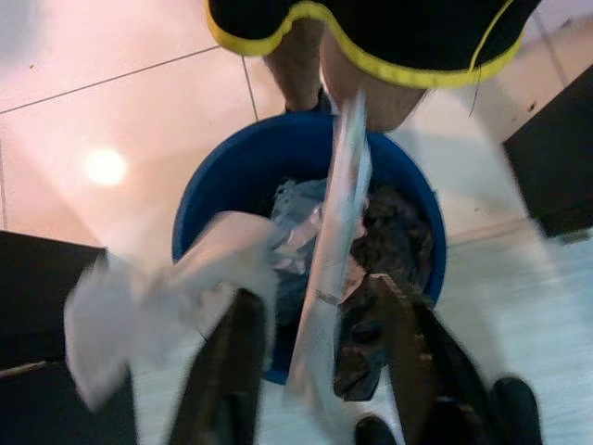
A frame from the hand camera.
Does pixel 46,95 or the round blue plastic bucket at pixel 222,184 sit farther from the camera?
Pixel 46,95
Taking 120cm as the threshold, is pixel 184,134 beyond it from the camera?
No
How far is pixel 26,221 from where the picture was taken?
75.0cm
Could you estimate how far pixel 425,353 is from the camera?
7.9cm
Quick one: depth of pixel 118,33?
81.4cm
